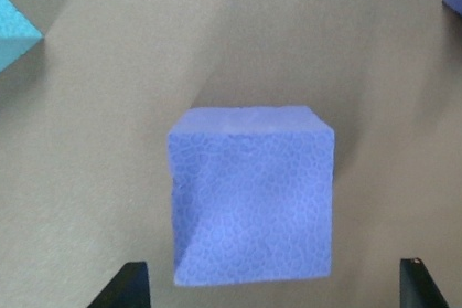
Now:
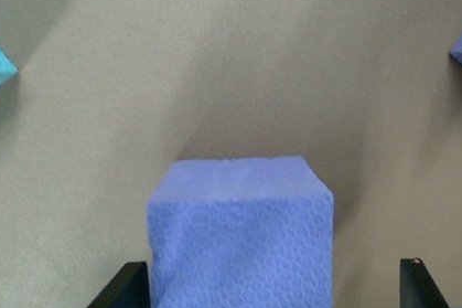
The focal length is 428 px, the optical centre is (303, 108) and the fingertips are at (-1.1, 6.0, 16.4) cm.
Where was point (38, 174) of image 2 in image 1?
[68, 131]
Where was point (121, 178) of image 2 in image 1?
[143, 131]
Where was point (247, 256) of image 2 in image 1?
[256, 184]
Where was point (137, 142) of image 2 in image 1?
[155, 98]
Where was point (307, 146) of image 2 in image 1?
[311, 95]
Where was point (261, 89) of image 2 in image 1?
[266, 43]
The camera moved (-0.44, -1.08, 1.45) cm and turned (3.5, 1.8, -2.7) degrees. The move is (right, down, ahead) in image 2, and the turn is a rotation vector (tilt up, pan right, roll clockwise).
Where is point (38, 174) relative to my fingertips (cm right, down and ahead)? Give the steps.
Match in image 1: (68, 131)
Lens distortion: small
Corrected for the turn = (68, 131) rotated by (-3.5, -1.8, 2.7) degrees = (48, 146)
Parallax in y = 146 - 174 = -28 px
Pixels from centre = 146 - 108 = 38 px
Depth = (focal length * move down - pixels from centre * move ahead) / parallax = (428 * (-1.08) - 38 * 1.45) / (-28) = (-462.24 - 55.1) / (-28) = -517.34 / (-28) = 18.5 cm
Right of the camera: about -11.6 cm
Down from the camera: about 2.9 cm
Offset = (right, down, depth) - fingertips = (-11.6, 2.9, 18.5) - (-1.1, 6.0, 16.4) = (-10.5, -3.1, 2.1) cm
Would closing now pinch that exact spot? no
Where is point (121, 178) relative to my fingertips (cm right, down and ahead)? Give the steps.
Match in image 1: (143, 131)
Lens distortion: small
Corrected for the turn = (143, 131) rotated by (-3.5, -1.8, 2.7) degrees = (125, 150)
Parallax in y = 150 - 178 = -28 px
Pixels from centre = 150 - 108 = 42 px
Depth = (focal length * move down - pixels from centre * move ahead) / parallax = (428 * (-1.08) - 42 * 1.45) / (-28) = (-462.24 - 60.9) / (-28) = -523.14 / (-28) = 18.7 cm
Right of the camera = (x - centre x) * depth / focal length = (121 - 303) * 18.7 / 428 = -8.0 cm
Down from the camera = (y - centre y) * depth / focal length = (178 - 108) * 18.7 / 428 = 3.1 cm
Offset = (right, down, depth) - fingertips = (-8.0, 3.1, 18.7) - (-1.1, 6.0, 16.4) = (-6.9, -2.9, 2.3) cm
Would closing now pinch that exact spot? no
